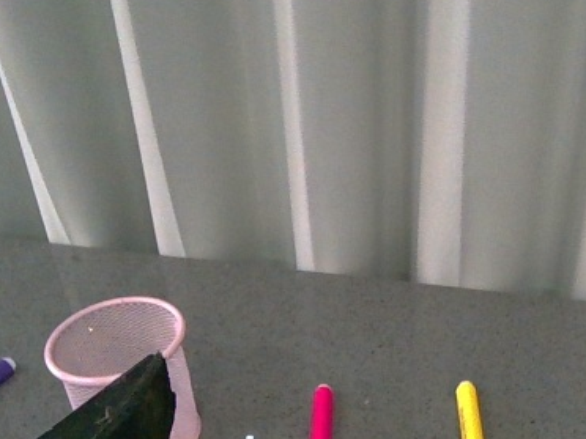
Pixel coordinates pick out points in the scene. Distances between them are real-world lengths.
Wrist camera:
distance from point x=391, y=143 to point x=120, y=416: 55.9cm
point x=391, y=13 depth estimate: 56.1cm
real distance point x=33, y=82 to point x=577, y=3: 52.8cm
